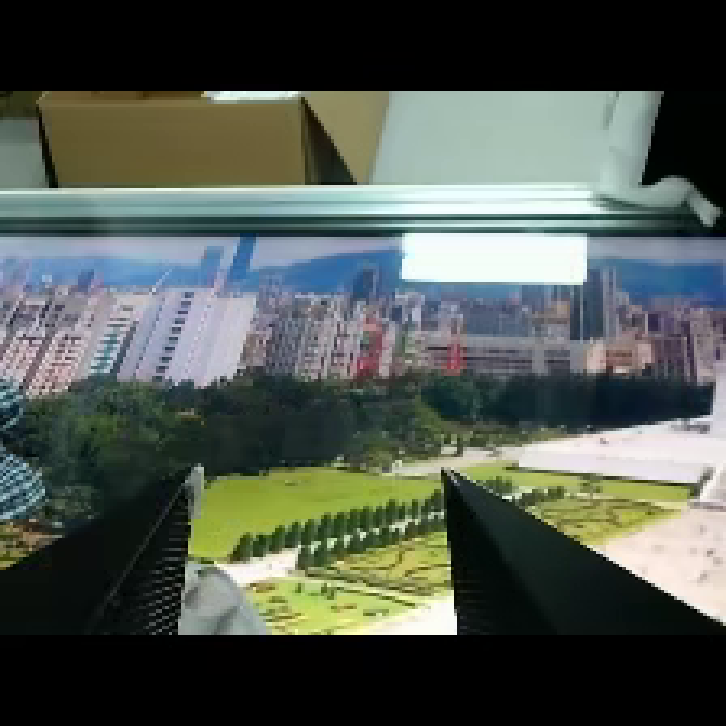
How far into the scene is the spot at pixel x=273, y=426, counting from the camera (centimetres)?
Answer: roughly 70.1 cm
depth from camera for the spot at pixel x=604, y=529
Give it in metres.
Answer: roughly 0.579 m
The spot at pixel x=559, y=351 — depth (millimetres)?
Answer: roughly 707 mm
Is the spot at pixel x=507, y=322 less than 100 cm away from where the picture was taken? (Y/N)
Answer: Y
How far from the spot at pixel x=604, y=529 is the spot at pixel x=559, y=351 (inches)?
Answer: roughly 7.7 in
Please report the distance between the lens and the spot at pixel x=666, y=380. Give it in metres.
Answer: roughly 0.667 m
